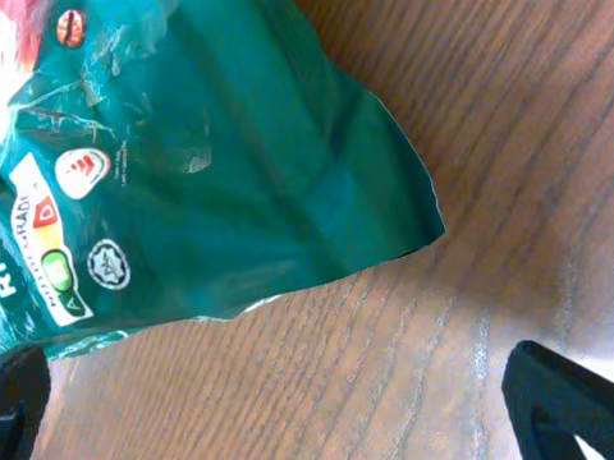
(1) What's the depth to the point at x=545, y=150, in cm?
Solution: 11.7 cm
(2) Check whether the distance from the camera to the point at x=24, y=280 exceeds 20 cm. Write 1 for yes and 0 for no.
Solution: 0
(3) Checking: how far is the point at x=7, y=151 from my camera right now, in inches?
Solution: 4.3 in
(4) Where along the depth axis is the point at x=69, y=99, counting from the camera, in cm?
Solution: 10.7 cm
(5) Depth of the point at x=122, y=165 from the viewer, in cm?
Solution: 9.8 cm
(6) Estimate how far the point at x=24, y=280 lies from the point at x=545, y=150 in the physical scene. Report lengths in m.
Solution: 0.148 m
